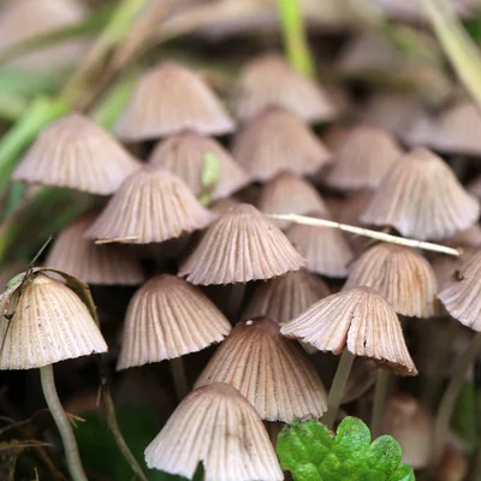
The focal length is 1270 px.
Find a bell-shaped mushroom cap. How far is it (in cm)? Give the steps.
Pixel: (355, 328)
Endpoints: (301, 314), (404, 343)
Apparent size = √((404 - 301)² + (343 - 314)²) = 107 px
Physical size ≈ 1.1 cm
Depth = focal length × physical size / apparent size = 1270 × 1.1 / 107 = 13.1 cm
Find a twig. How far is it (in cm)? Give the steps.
Pixel: (363, 232)
Endpoints: (266, 214), (461, 250)
Apparent size = √((461 - 266)² + (250 - 214)²) = 198 px
Physical size ≈ 2.2 cm
Depth = focal length × physical size / apparent size = 1270 × 2.2 / 198 = 14.1 cm
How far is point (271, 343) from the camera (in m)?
0.129
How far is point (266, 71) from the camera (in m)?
0.174
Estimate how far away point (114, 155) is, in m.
0.147
